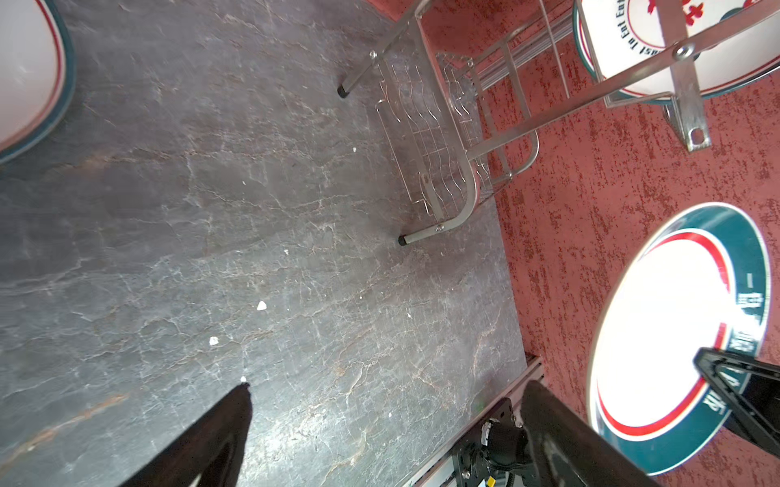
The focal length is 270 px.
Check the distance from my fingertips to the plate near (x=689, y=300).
around 11.1 inches

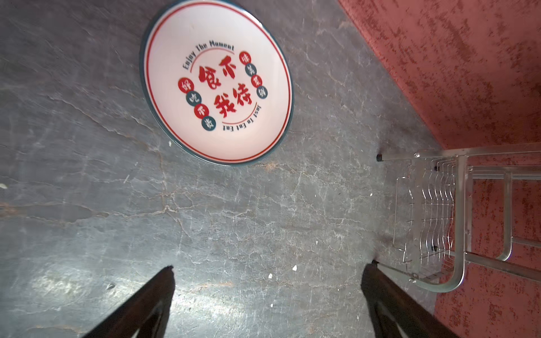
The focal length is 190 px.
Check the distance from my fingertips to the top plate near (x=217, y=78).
around 9.4 inches

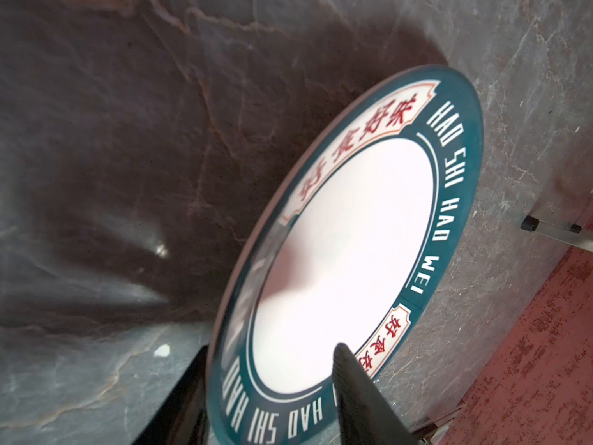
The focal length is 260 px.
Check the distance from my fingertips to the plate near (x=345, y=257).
around 2.3 inches

